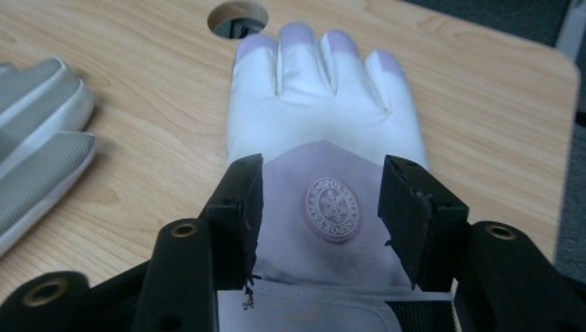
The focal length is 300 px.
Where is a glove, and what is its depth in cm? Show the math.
Location: (322, 115)
Opposite edges: (228, 150), (426, 160)
Size in pixels = √((426 - 228)² + (160 - 150)²) = 198 px
True size ≈ 10.3 cm
Distance from the camera = focal length · true size / size in pixels = 300 · 10.3 / 198 = 15.6 cm
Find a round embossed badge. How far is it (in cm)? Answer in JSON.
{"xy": [332, 213], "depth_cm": 13.1}
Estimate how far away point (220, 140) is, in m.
0.19
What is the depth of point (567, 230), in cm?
77.8
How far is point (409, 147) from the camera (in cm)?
15.3
